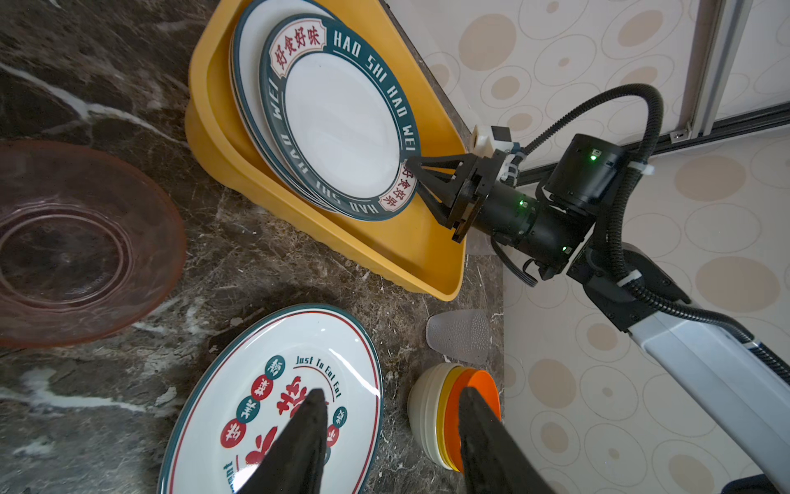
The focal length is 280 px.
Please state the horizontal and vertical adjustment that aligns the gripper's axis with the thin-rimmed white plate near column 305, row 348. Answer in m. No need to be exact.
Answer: left 0.08 and down 0.11
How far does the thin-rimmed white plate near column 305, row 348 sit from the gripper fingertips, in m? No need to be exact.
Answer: 0.19
